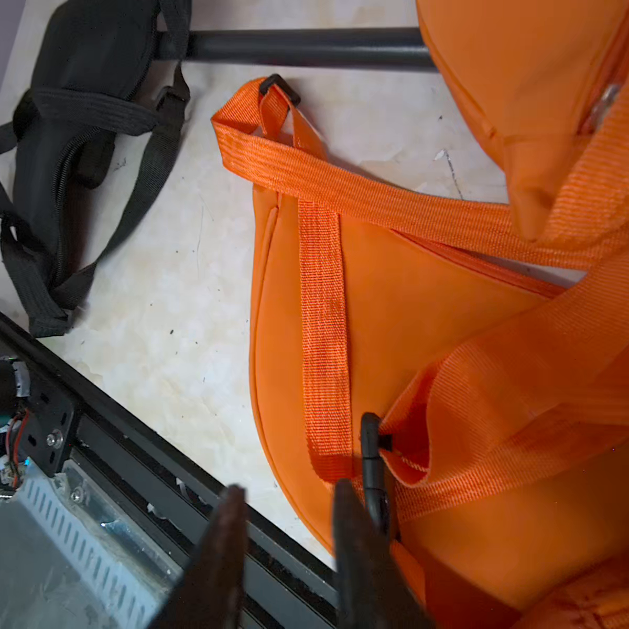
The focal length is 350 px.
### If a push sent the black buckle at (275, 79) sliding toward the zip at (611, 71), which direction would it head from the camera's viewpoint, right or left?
right

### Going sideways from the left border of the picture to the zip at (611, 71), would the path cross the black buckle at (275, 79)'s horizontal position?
yes

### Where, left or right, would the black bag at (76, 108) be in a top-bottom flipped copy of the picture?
left

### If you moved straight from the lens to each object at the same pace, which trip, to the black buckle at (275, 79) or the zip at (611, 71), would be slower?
the black buckle

